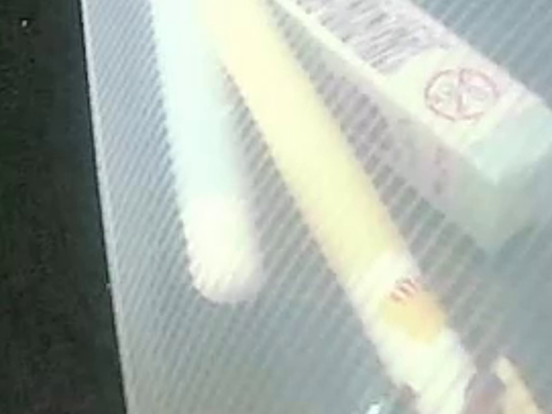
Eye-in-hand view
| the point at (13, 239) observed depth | 23.6 cm |
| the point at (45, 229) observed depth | 23.6 cm |
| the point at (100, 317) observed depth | 23.9 cm |
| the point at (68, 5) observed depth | 22.8 cm |
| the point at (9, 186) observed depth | 23.4 cm |
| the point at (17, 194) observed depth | 23.4 cm |
